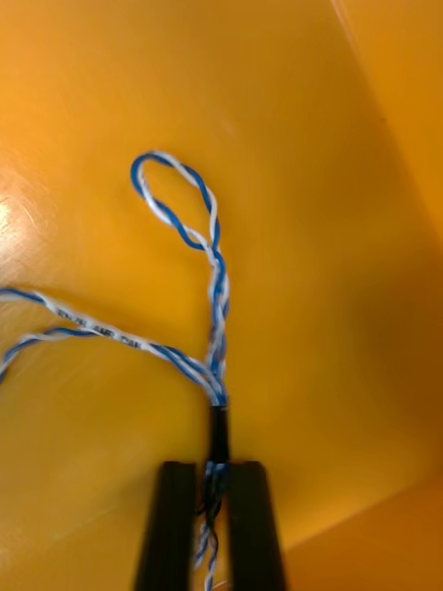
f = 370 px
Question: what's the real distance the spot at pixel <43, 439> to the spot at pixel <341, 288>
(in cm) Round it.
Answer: around 8 cm

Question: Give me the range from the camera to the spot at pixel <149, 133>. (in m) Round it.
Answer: around 0.07 m

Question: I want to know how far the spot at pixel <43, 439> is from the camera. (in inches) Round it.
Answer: around 4 in

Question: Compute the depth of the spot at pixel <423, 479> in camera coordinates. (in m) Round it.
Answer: around 0.11 m

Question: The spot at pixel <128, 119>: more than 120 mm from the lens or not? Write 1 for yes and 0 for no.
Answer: 0

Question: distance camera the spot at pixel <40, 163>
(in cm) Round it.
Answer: around 7 cm

